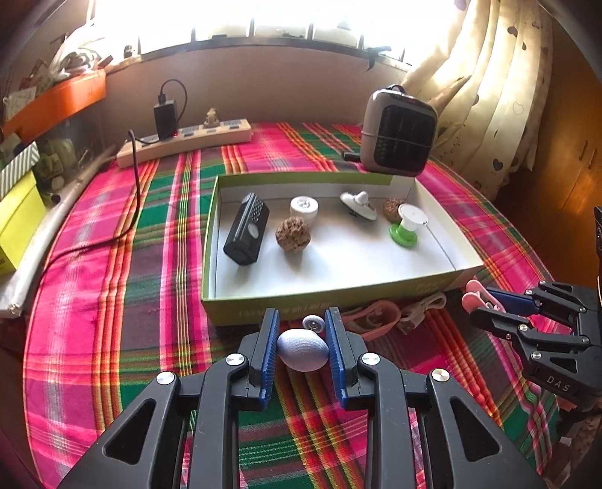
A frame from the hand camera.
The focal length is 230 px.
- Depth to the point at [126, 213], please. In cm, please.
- The depth is 21.8 centimetres.
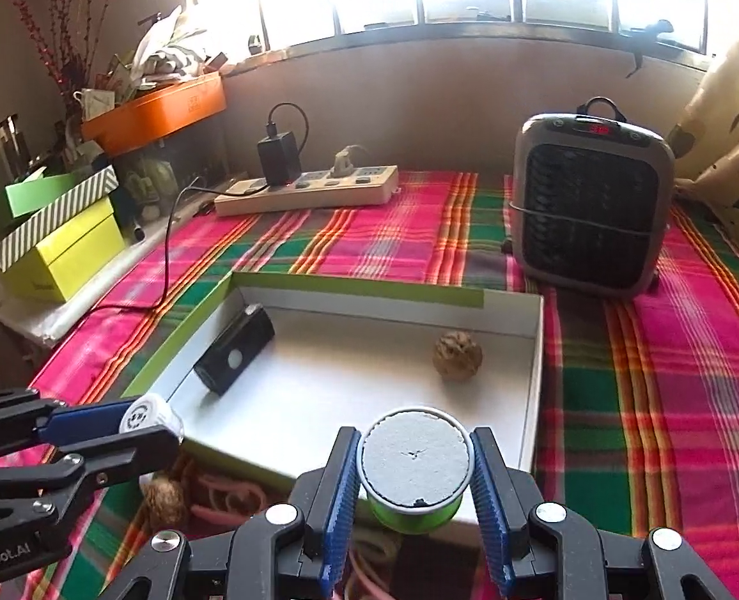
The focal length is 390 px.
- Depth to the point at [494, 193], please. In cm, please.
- The depth is 44.8 centimetres.
